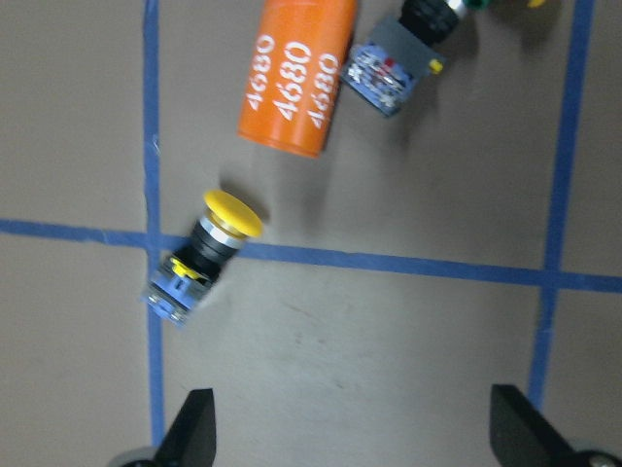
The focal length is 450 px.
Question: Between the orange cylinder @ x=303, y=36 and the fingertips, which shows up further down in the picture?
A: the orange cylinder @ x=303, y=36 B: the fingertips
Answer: B

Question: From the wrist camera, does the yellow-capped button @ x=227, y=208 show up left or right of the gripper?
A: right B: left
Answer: B

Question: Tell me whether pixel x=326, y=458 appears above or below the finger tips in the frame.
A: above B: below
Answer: B

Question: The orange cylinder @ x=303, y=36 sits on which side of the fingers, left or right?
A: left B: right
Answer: A

